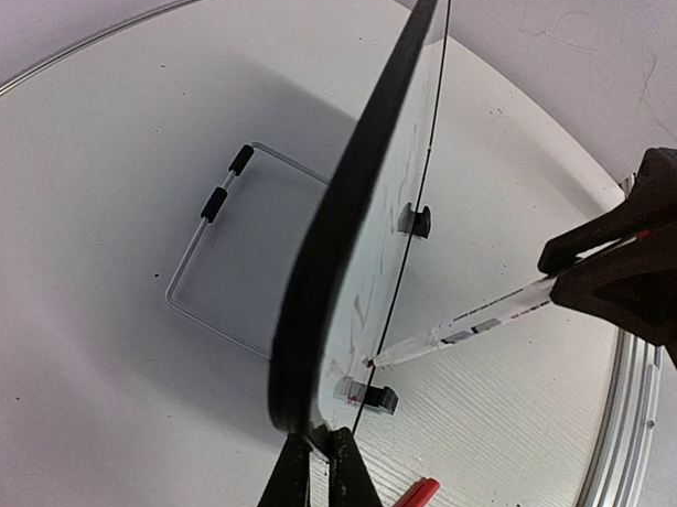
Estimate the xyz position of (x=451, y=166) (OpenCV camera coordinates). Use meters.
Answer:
(0.124, -0.094, 0.393)

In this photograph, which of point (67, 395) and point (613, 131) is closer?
point (67, 395)

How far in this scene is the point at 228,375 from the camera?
229mm

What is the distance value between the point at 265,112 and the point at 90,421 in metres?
0.303

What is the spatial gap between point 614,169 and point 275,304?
26.45 inches

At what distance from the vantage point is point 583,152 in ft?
1.815

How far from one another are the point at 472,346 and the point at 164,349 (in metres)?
0.240

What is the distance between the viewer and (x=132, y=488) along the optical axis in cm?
17.5

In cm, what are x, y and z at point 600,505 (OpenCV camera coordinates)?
(26.6, 25.2, 25.4)

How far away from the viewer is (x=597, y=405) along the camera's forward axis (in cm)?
31.6

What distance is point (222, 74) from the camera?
13.89 inches

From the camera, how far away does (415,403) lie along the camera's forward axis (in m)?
0.260

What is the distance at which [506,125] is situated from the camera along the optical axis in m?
0.484

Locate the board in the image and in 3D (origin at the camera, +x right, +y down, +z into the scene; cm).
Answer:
(344, 213), at (0.1, -0.5, 5.0)

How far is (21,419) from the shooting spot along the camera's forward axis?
16.5 centimetres

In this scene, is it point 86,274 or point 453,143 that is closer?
point 86,274

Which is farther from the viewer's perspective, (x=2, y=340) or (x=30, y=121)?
(x=30, y=121)

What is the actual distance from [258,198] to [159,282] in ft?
0.344
